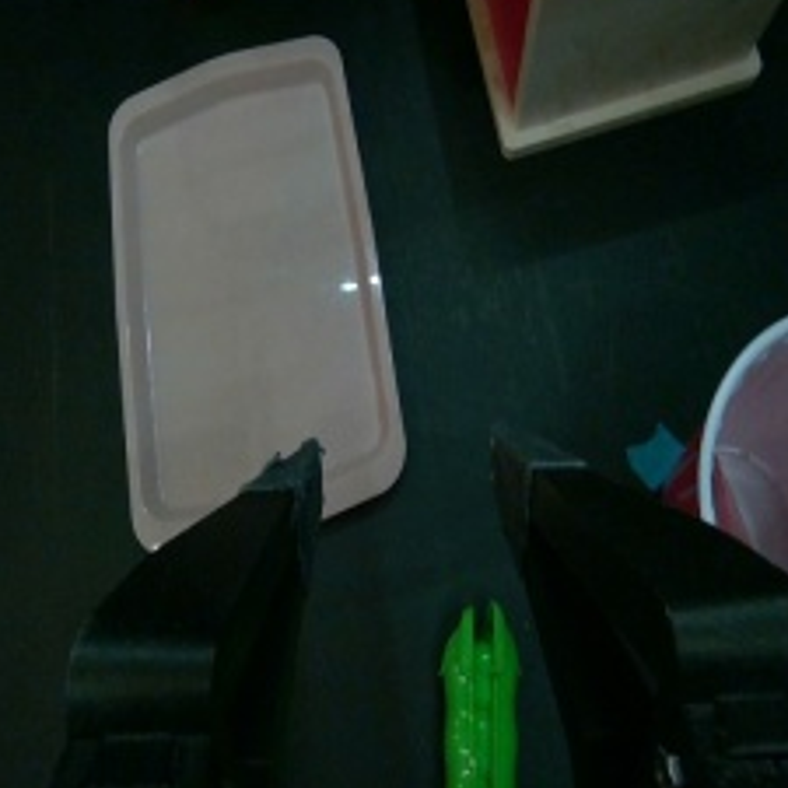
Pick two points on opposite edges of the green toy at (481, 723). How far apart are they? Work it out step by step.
Actual span ≈ 2.9 cm
Opposite edges: (446, 723), (516, 723)
Span in the image = 516 − 446 = 70 px
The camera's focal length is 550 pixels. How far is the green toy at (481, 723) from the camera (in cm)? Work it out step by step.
Distance = focal length × actual span / span in the image = 550 × 2.9 / 70 = 22.8 cm
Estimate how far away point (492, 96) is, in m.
0.308
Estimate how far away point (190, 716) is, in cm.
6.9
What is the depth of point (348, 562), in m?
0.263
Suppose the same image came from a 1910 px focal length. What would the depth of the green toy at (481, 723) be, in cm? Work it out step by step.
Distance = focal length × actual span / span in the image = 1910 × 2.9 / 70 = 79.1 cm
